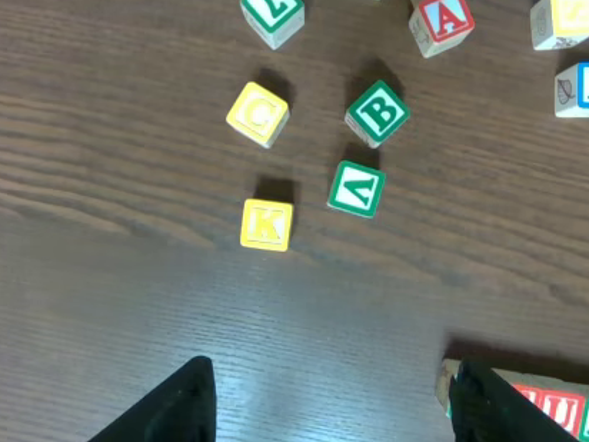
**Question:** Judging by the image, how wide do you think the yellow-topped cube @ (x=259, y=113) is? A rough figure will do. Say it as you would aloud.
**Answer:** Three centimetres.

**Question:** Estimate the camera's range to the block @ (x=272, y=3). A rough figure will do. Say it as you would aloud.
**Answer:** Twenty-nine centimetres.

**Question:** How far does the camera sit from the yellow-topped cube @ (x=259, y=113)? A rough figure will do. Say it as you would aloud.
**Answer:** Twenty-nine centimetres.

**Question:** What is the Euclidean distance between the yellow-topped cube @ (x=259, y=113) and the block @ (x=272, y=3)? A rough figure will do. Say it as you would aloud.
**Answer:** Seven centimetres.

